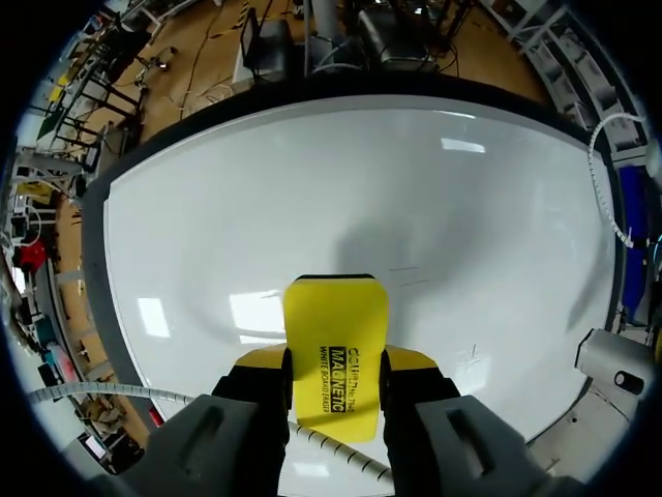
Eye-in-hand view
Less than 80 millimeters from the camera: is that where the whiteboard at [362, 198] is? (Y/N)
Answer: N
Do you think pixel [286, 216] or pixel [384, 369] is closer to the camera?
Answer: Pixel [384, 369]
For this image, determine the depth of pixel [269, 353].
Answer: About 86 millimeters
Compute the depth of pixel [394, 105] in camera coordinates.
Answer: About 154 millimeters
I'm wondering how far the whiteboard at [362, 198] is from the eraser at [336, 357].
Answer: About 117 millimeters
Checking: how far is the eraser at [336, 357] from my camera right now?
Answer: About 90 millimeters
